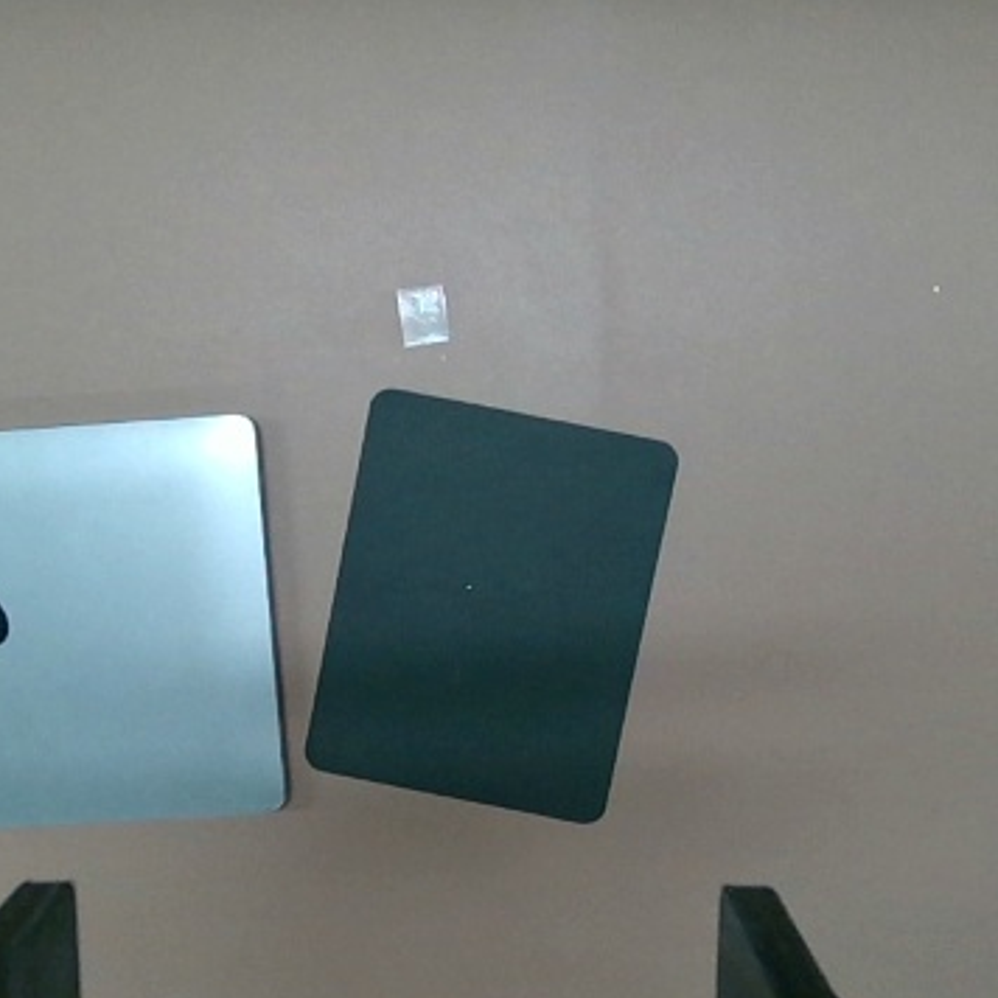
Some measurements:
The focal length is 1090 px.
<question>How much higher or lower than the tool line is the small pale scrap, as seen by the wrist camera in inches? Roughly is fine.</question>
<answer>up: 5</answer>
<question>please estimate depth for the small pale scrap
(Unit: inches) Roughly is fine. Digits only.</question>
<answer>22</answer>
